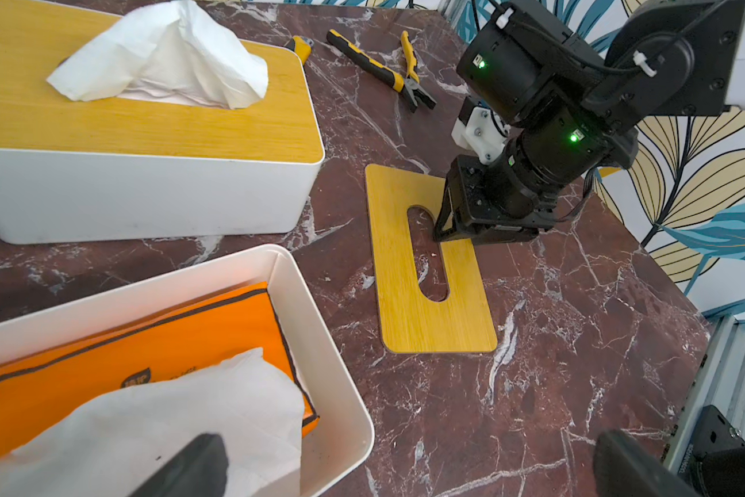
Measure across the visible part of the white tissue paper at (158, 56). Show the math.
Physical size ≈ 6.4 cm
Edge pixels: (156, 100), (161, 2)
Size in pixels = √((161 - 156)² + (100 - 2)²) = 98 px
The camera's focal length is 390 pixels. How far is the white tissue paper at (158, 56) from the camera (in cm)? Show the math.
Distance = focal length × physical size / size in pixels = 390 × 6.4 / 98 = 25.5 cm
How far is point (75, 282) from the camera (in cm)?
26.8
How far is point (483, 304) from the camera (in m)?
0.414
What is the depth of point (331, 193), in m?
0.408
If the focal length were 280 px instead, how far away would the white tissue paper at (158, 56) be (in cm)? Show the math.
Distance = focal length × physical size / size in pixels = 280 × 6.4 / 98 = 18.3 cm
